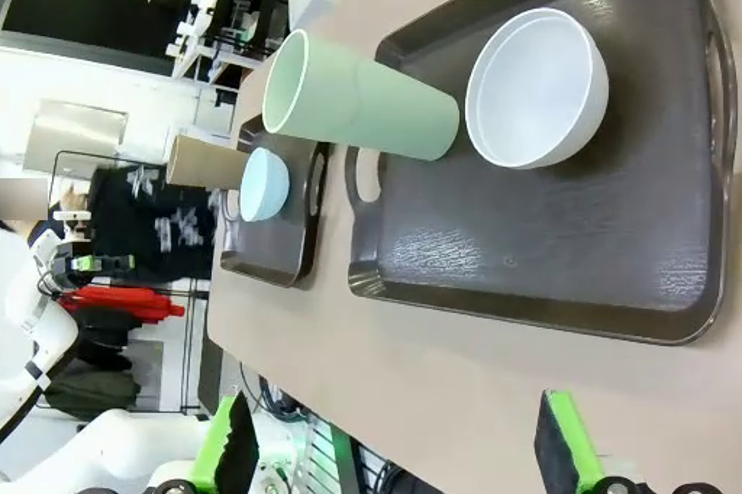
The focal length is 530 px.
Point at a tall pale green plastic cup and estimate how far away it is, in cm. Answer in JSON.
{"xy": [328, 94], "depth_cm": 38.3}
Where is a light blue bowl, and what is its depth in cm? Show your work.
Pixel: (267, 181)
Opposite edges: (260, 219), (269, 150)
Size in pixels = √((269 − 260)² + (219 − 150)²) = 70 px
Actual size ≈ 10.2 cm
Depth = focal length × actual size / size in pixels = 530 × 10.2 / 70 = 77.2 cm
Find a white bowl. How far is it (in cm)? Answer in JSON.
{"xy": [536, 94], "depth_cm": 37.4}
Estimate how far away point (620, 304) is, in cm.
31.4
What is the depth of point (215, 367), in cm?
414.7
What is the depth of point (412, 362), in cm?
49.5
